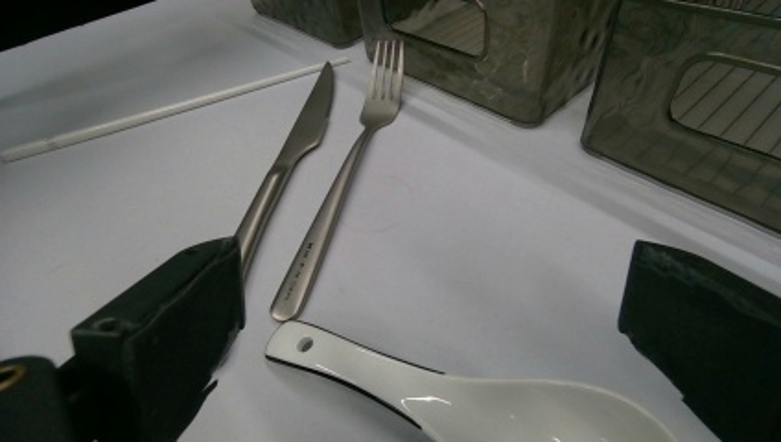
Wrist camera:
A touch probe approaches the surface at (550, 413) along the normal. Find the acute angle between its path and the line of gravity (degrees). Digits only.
16
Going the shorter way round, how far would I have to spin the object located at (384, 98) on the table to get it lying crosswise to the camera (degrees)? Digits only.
78
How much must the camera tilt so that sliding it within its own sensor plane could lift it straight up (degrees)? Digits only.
47
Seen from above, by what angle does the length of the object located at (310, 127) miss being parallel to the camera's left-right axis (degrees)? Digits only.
80
